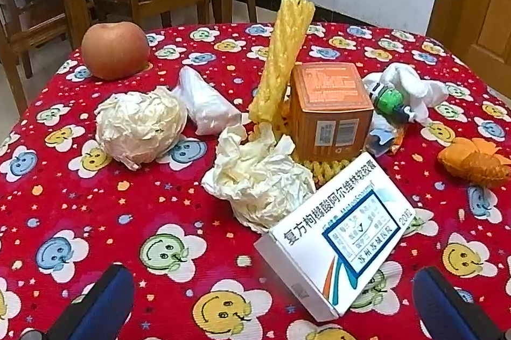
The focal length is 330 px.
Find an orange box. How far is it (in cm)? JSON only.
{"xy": [329, 104], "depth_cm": 19.0}
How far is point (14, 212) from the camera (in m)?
0.184
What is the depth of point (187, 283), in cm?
16.6
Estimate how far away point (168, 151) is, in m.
0.241
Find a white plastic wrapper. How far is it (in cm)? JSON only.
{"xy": [138, 126], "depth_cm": 19.9}
